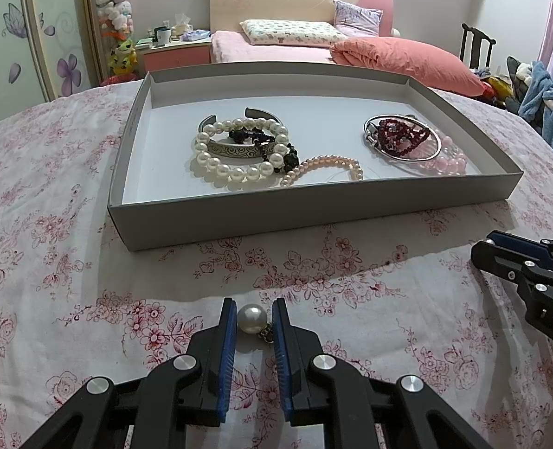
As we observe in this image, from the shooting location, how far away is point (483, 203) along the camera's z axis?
8.06 inches

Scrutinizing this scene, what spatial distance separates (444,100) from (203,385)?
1.179 ft

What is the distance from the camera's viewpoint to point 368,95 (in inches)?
12.30

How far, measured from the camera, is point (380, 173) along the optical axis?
0.208 m

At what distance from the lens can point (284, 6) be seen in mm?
1655

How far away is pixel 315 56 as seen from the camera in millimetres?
1400

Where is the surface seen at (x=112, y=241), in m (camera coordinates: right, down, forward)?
(-0.093, 0.009, 0.145)

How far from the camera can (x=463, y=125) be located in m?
0.255

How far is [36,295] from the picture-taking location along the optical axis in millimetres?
114

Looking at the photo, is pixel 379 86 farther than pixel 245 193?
Yes

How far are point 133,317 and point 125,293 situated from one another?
0.046ft

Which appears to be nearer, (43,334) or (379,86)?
(43,334)

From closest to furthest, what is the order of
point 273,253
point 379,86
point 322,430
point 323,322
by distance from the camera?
point 322,430 < point 323,322 < point 273,253 < point 379,86

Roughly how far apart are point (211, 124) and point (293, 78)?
126mm

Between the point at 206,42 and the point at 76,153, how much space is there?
1.736 metres

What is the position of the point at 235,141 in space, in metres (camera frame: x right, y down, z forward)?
(-0.031, -0.064, 0.211)

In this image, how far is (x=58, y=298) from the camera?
11.6 cm

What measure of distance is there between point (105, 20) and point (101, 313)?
2.104m

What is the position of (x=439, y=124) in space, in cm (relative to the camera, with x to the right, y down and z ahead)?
(19.5, -11.9, 28.6)

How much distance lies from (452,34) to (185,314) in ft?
10.962

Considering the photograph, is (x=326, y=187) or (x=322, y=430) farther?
(x=326, y=187)

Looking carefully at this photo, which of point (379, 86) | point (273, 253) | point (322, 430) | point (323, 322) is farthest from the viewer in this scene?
point (379, 86)

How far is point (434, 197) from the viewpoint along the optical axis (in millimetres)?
173
